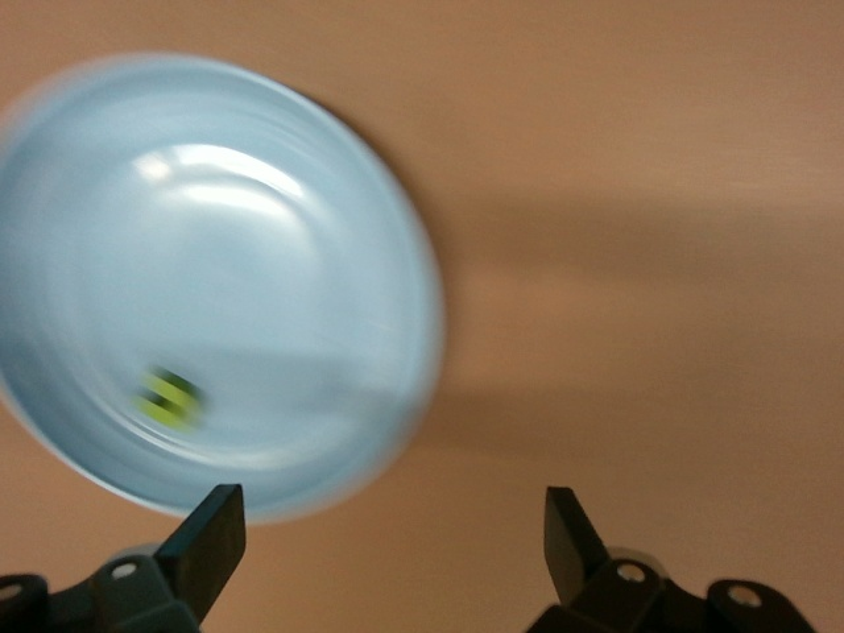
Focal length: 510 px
* **viewer distance to the small green letter seen at 169,396:** 24.1cm
* **width of the small green letter seen at 169,396:** 2.7cm
